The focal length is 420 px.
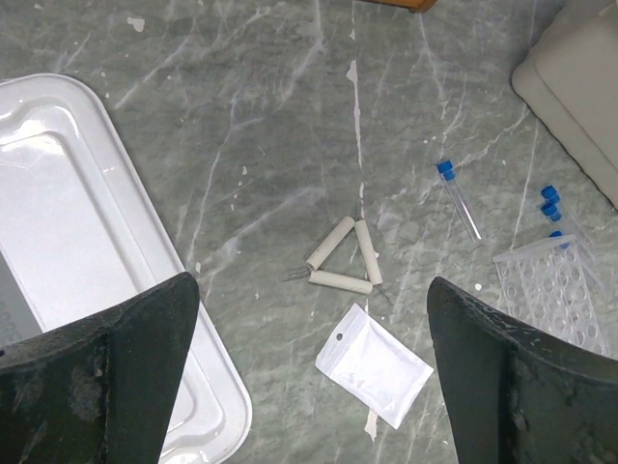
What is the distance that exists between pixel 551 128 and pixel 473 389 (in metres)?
0.42

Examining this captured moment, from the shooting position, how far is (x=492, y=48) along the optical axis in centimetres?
42.9

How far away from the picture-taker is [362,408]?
1.109ft

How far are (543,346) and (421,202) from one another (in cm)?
30.4

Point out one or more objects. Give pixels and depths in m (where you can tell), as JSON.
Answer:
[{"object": "clear rack", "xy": [552, 300]}, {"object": "blue-capped tube", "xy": [459, 198], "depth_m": 0.392}, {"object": "white packet", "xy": [374, 365], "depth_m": 0.338}, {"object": "triangle", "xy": [345, 256], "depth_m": 0.349}]

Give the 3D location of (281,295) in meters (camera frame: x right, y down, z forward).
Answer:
(-0.021, 0.050, 0.329)

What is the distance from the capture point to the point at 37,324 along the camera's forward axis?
26.5 cm

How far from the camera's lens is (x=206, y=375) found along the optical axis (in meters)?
0.30

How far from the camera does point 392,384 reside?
0.34 m

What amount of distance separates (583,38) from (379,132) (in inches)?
7.21

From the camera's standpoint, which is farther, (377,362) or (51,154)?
(377,362)

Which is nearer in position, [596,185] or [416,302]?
[416,302]

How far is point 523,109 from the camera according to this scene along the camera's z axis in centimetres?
43.1

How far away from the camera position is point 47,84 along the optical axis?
28.7 centimetres

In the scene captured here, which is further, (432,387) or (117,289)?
(432,387)

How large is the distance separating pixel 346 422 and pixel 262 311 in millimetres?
114

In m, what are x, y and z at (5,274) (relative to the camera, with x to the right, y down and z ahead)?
(-0.187, 0.026, 0.263)

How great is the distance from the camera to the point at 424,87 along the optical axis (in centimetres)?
39.5
